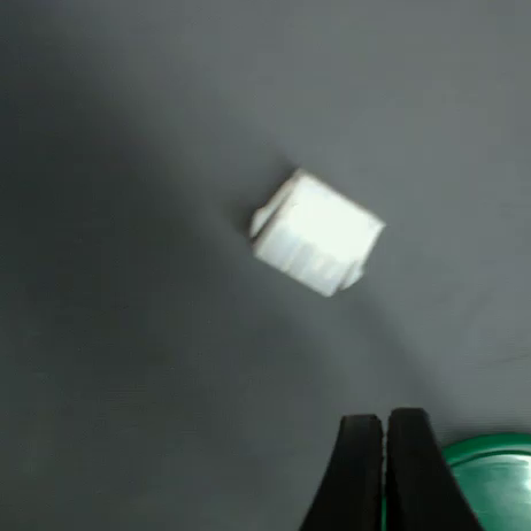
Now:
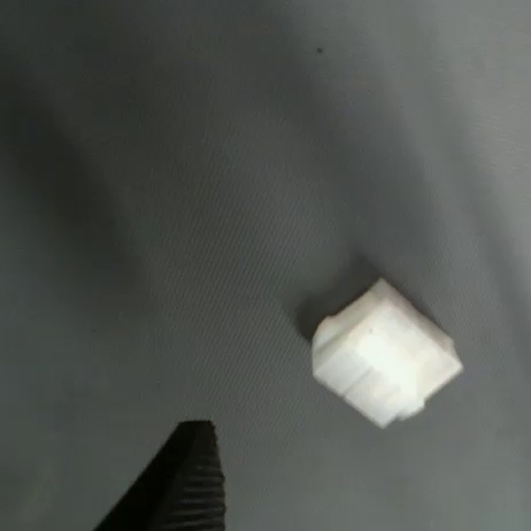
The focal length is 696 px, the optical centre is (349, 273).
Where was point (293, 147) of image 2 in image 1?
[198, 59]
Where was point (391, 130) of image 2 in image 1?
[277, 29]
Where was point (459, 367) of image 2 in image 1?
[381, 225]
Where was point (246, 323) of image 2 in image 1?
[192, 231]
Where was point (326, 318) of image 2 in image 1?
[257, 211]
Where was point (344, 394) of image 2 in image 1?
[288, 270]
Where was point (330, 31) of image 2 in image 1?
out of view
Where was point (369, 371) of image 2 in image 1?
[305, 245]
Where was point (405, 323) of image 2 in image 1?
[326, 194]
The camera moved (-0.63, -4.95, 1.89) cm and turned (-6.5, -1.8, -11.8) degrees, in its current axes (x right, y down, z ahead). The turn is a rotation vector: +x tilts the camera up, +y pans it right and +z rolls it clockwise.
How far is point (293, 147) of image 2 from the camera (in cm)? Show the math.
In image 1: (198, 59)
Lens distortion: small
Without the rotation = (198, 59) rotated by (6.5, 1.8, 11.8) degrees = (271, -55)
Disparity in y = -55 - 147 = -202 px
Pixels from centre = -55 - 273 = -328 px
Depth = (focal length * move down - pixels from centre * move ahead) / disparity = (696 * (-4.95) - (-328) * 1.89) / (-202) = (-3445.2 - (-619.92)) / (-202) = -2825.28 / (-202) = 14.0 cm
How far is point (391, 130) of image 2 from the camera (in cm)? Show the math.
In image 1: (277, 29)
Lens distortion: small
Without the rotation = (277, 29) rotated by (6.5, 1.8, 11.8) degrees = (358, -71)
Disparity in y = -71 - 130 = -201 px
Pixels from centre = -71 - 273 = -344 px
Depth = (focal length * move down - pixels from centre * move ahead) / disparity = (696 * (-4.95) - (-344) * 1.89) / (-201) = (-3445.2 - (-650.16)) / (-201) = -2795.04 / (-201) = 13.9 cm
